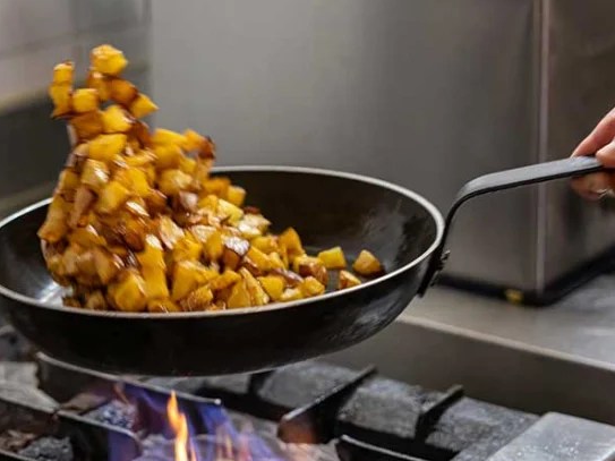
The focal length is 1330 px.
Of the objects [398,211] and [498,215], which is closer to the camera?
[398,211]

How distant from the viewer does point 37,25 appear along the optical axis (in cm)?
137

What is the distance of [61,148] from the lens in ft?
4.64

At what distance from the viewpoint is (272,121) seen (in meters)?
1.19

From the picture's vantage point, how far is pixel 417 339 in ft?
3.49

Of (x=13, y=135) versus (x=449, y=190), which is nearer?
(x=449, y=190)

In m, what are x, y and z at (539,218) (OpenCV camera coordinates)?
(0.19, -0.01, 1.07)

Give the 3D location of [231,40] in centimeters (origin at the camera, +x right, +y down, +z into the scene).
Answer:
(-7, -17, 120)

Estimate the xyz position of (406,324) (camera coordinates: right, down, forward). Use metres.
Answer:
(0.08, 0.08, 1.07)

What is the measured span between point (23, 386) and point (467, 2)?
0.47 m

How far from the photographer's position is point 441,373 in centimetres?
106

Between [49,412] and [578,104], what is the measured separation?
48 centimetres

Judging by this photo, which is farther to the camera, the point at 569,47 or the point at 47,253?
the point at 569,47

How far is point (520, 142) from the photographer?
1060mm

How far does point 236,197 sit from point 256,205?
0.08 meters

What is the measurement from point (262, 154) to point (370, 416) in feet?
1.09

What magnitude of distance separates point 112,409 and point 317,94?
0.35m

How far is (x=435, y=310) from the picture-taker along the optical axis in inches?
43.0

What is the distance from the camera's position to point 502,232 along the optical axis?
1.09 m

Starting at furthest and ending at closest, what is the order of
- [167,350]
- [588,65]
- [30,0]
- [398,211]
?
[30,0] > [588,65] > [398,211] > [167,350]

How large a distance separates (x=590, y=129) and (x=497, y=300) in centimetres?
16

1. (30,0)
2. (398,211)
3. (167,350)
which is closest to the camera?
(167,350)

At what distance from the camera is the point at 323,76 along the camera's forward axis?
3.78ft
